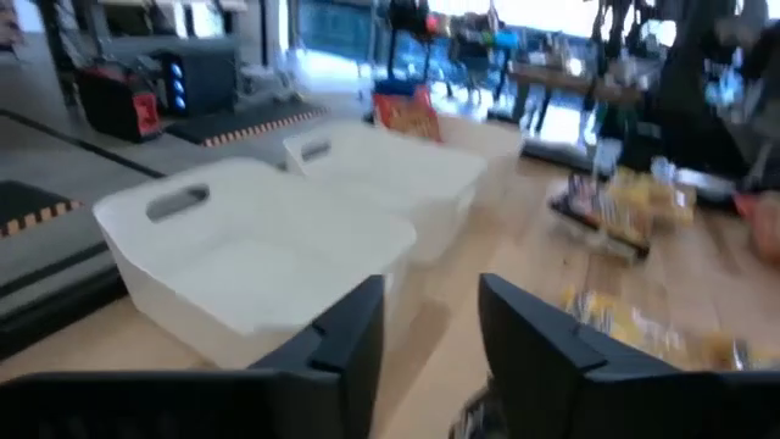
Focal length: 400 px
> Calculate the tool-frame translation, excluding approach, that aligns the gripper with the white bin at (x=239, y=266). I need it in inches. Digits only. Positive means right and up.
-5.7, -3.8
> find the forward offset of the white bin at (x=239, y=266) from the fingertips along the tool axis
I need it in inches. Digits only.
8.4
